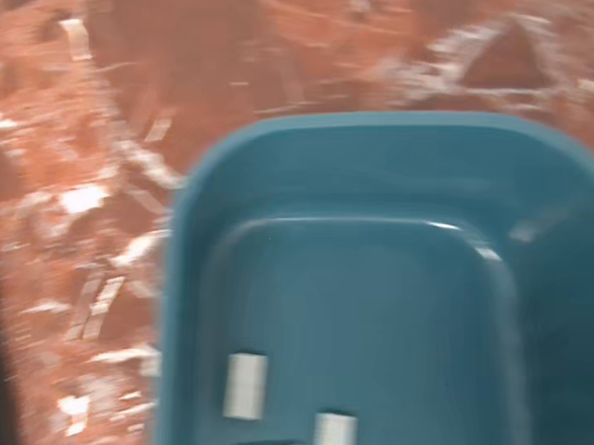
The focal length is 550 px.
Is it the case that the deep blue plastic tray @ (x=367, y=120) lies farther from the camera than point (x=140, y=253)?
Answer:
nope
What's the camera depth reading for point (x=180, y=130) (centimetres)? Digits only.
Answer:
29.4
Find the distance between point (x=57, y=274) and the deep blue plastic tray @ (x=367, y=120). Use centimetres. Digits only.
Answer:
15.5
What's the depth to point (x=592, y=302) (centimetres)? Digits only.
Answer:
24.2
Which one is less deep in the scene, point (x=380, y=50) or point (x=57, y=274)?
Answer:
point (x=57, y=274)
